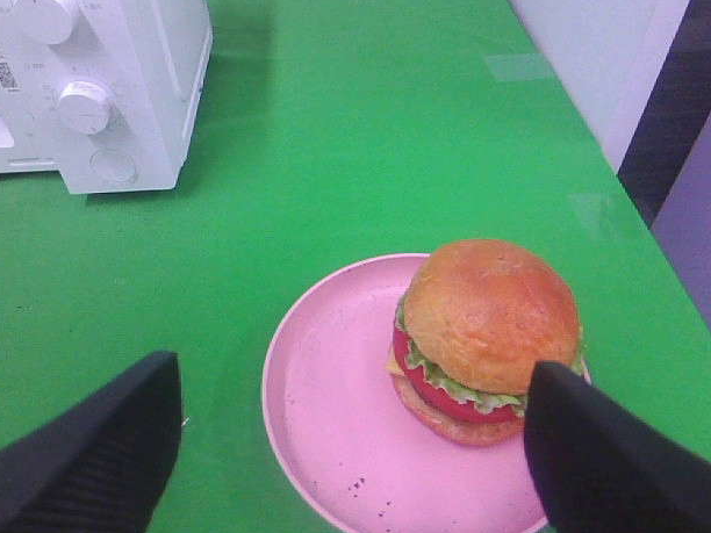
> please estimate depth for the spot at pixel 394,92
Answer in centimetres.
Roughly 63.1cm from the viewpoint.
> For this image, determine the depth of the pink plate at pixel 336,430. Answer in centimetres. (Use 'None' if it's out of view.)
About 36.3cm.
